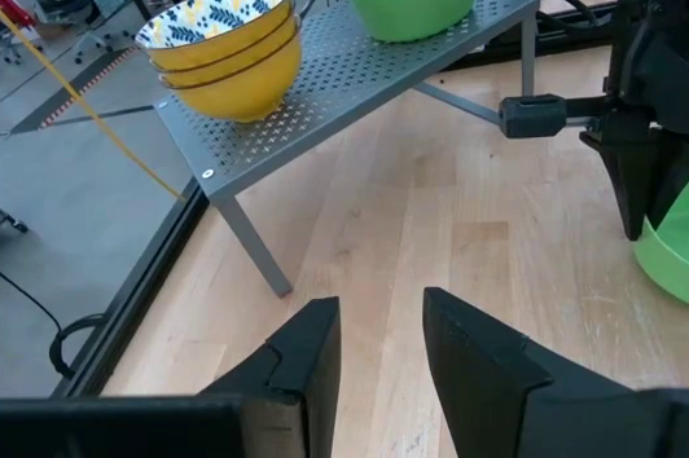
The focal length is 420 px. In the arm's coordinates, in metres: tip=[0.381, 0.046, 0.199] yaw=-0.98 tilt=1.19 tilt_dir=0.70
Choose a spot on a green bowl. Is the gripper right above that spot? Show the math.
Green bowl: pixel (404, 16)
Going straight down, the gripper lands: below the picture
Error right in the picture ≈ 0.038 m
Error up in the picture ≈ 0.291 m
Picture right, in the arm's axes = (cos(yaw), sin(yaw)) = (cos(-0.98), sin(-0.98)) = (0.557, -0.830)
Picture up, in the arm's axes = (-sin(yaw), cos(yaw)) = (0.830, 0.557)
Move = error right · picture right + error up · picture up = 0.038 · (0.557, -0.830) + 0.291 · (0.830, 0.557) = (0.263, 0.131) m
Target = tip + move = (0.381, 0.046) + (0.263, 0.131) = (0.644, 0.177) m
Length of the move = √(0.263² + 0.131²) = 0.294 m
Lined up (within 0.02 m)? 0.294 ≥ 0.02, so no
